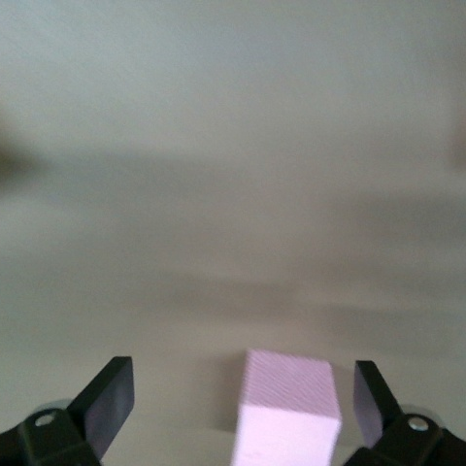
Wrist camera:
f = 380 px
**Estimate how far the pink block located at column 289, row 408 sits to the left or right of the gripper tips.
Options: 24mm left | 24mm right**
24mm right

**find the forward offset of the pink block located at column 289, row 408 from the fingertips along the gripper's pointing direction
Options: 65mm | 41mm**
65mm

